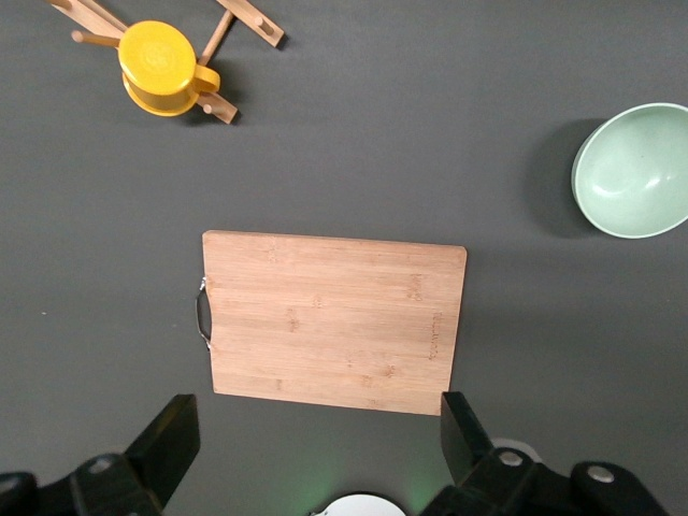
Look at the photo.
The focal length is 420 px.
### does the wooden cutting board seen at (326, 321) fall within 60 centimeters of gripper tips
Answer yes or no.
yes

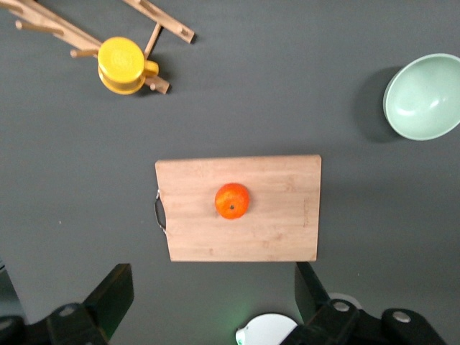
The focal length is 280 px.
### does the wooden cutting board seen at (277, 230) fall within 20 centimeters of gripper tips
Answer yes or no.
no

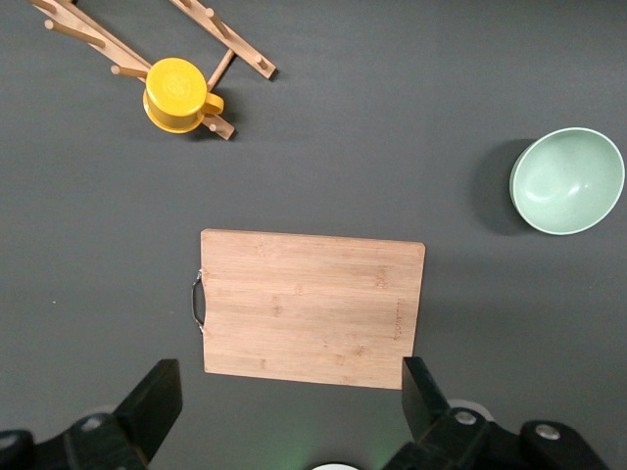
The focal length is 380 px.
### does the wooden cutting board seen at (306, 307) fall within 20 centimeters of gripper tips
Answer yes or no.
no

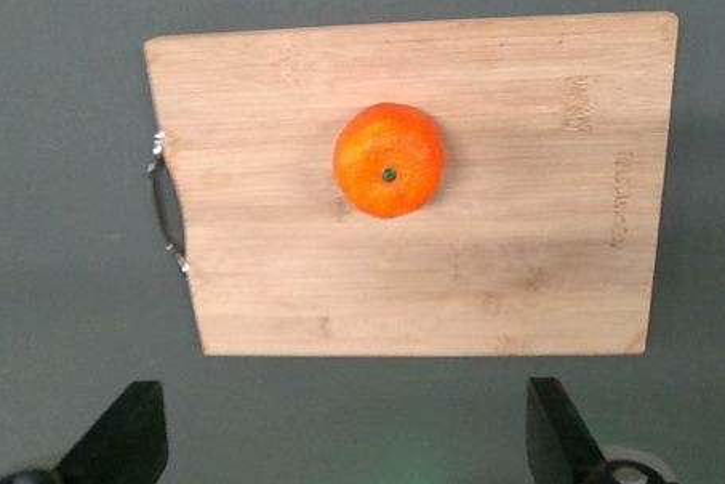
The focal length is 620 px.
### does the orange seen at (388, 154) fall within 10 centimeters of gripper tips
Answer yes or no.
no

